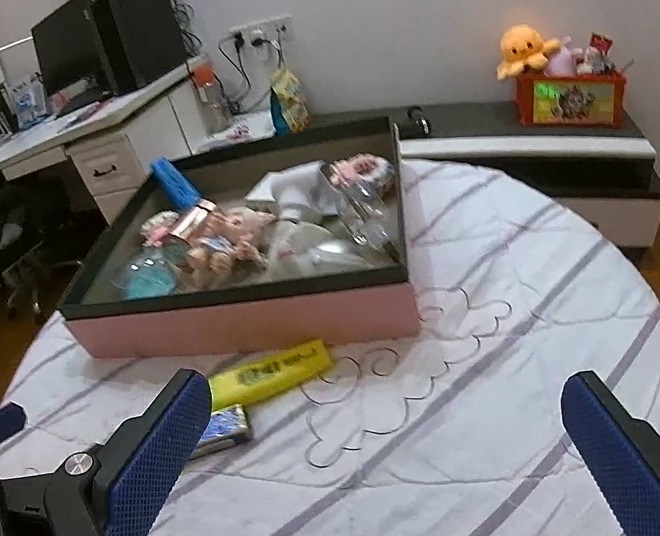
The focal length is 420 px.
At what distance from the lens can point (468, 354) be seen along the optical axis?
24.1 cm

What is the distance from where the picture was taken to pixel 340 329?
26.7 centimetres

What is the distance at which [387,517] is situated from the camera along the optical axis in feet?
0.594

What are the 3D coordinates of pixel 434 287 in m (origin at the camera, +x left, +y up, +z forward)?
(-0.074, -0.014, 0.290)

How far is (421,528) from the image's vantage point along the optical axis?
172 millimetres

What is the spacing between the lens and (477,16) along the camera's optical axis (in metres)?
1.094

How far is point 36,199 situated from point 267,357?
196.9cm

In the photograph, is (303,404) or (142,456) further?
(303,404)

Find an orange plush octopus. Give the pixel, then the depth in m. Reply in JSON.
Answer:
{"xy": [525, 48], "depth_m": 0.973}

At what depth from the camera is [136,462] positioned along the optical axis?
0.247 ft

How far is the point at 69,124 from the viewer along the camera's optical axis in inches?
47.84

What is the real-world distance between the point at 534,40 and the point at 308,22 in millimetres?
741

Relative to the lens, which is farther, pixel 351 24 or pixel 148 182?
pixel 351 24

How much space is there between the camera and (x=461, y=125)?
45.84 inches

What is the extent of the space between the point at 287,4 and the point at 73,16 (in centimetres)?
90.9

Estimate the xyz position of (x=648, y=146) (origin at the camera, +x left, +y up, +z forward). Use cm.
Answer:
(-87.0, 33.8, 87.9)

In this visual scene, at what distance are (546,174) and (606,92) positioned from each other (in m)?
0.323

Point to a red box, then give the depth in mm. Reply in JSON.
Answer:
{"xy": [571, 99], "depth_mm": 987}
